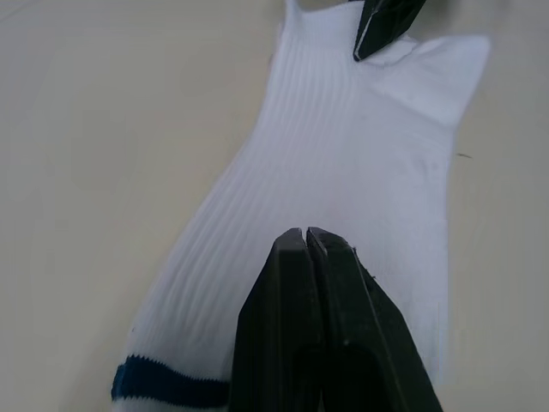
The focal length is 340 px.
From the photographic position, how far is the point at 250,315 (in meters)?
0.065

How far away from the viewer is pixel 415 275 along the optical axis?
0.106m

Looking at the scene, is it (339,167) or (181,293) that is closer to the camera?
(181,293)

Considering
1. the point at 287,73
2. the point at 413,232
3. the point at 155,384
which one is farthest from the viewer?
the point at 287,73

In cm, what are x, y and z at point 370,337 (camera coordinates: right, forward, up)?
(1.6, 5.7, -2.2)

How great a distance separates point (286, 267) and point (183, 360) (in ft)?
0.130

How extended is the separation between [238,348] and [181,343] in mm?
31

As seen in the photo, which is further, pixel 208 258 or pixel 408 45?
pixel 408 45

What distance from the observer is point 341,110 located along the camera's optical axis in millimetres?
145

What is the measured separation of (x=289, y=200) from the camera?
0.389 feet

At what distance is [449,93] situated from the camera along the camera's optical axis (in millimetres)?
165

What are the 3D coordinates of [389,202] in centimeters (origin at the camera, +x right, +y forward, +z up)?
(4.0, 12.1, 0.1)

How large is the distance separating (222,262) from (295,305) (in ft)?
0.147

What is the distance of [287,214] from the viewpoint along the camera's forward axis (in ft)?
0.376

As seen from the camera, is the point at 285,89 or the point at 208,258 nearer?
the point at 208,258

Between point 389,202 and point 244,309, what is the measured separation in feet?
0.240

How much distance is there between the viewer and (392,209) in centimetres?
11.9

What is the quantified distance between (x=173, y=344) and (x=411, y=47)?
0.174 m

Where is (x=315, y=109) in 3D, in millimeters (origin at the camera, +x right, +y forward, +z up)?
(17, 146, 40)

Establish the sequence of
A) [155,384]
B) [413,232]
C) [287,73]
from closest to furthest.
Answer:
[155,384]
[413,232]
[287,73]

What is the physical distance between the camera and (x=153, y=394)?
3.16 inches

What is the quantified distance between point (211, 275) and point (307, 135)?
70mm

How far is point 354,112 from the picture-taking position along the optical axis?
0.144m
